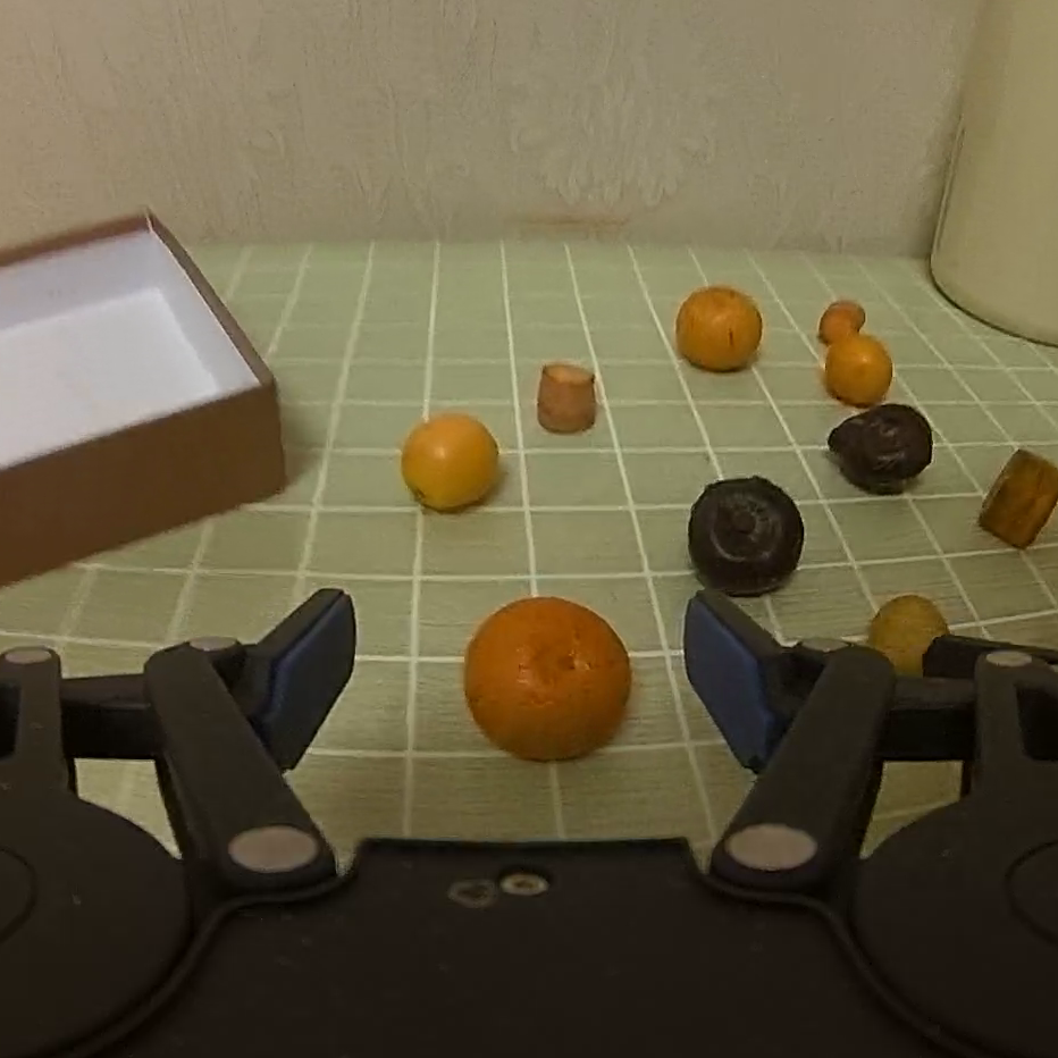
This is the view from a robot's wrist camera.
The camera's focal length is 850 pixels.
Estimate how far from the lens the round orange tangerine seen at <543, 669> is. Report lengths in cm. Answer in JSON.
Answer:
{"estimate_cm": 20.0}
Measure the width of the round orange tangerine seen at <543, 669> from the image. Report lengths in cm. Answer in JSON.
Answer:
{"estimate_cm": 4.2}
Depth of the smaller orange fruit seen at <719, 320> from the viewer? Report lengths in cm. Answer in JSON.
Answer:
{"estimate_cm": 37.7}
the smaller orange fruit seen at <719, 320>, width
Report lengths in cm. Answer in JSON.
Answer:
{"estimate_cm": 4.1}
